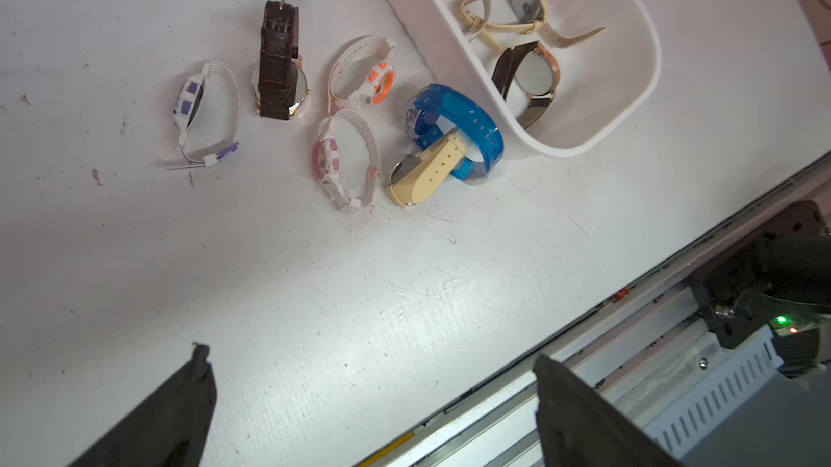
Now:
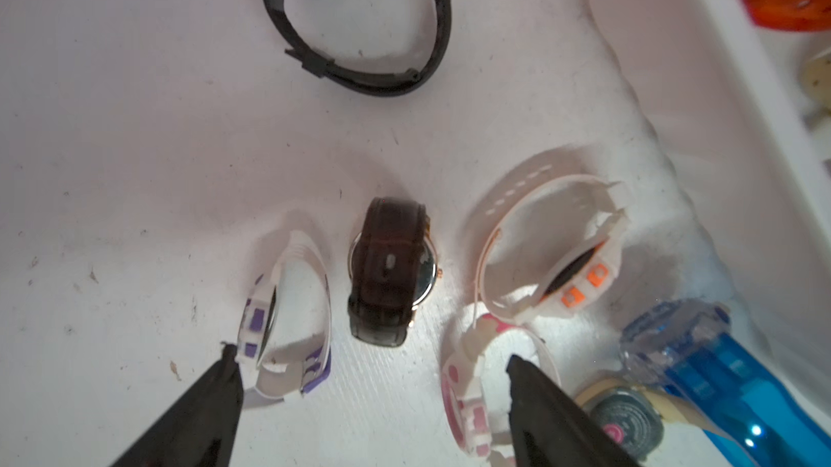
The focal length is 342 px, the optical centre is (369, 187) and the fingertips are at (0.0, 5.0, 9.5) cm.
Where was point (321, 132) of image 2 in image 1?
[235, 12]
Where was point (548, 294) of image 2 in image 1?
[362, 83]
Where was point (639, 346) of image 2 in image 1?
[409, 117]
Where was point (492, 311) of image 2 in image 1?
[336, 99]
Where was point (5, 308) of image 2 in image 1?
out of view
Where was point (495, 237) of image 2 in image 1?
[338, 75]
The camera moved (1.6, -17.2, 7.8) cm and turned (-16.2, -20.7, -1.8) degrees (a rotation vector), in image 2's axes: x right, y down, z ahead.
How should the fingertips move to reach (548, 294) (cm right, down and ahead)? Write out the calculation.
Same point in image 1: (362, 83)
Lens distortion: small
Without the rotation = (362, 83) rotated by (16.2, 20.7, 1.8) degrees = (506, -47)
Shift in y = -47 - 294 = -341 px
Pixels from centre = -47 - 187 = -234 px
Depth = (focal length * move down - pixels from centre * move ahead) / shift = (342 * (-17.2) - (-234) * 7.8) / (-341) = (-5882.4 - (-1825.2)) / (-341) = -4057.2 / (-341) = 11.9 cm
Right of the camera ≈ 6.2 cm
Down from the camera ≈ 3.5 cm
Offset = (right, down, depth) - fingertips = (6.2, 3.5, 11.9) - (0.0, 5.0, 9.5) = (6.2, -1.5, 2.4) cm
Between the fingers? no
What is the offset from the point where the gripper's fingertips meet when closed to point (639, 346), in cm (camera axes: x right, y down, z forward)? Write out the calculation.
Same point in image 1: (409, 117)
Lens distortion: small
Without the rotation = (409, 117) rotated by (16.2, 20.7, 1.8) degrees = (565, -7)
Shift in y = -7 - 346 = -353 px
Pixels from centre = -7 - 187 = -194 px
Depth = (focal length * move down - pixels from centre * move ahead) / shift = (342 * (-17.2) - (-194) * 7.8) / (-353) = (-5882.4 - (-1513.2)) / (-353) = -4369.2 / (-353) = 12.4 cm
Right of the camera ≈ 9.8 cm
Down from the camera ≈ 5.4 cm
Offset = (right, down, depth) - fingertips = (9.8, 5.4, 12.4) - (0.0, 5.0, 9.5) = (9.8, 0.4, 2.9) cm
Between the fingers? no
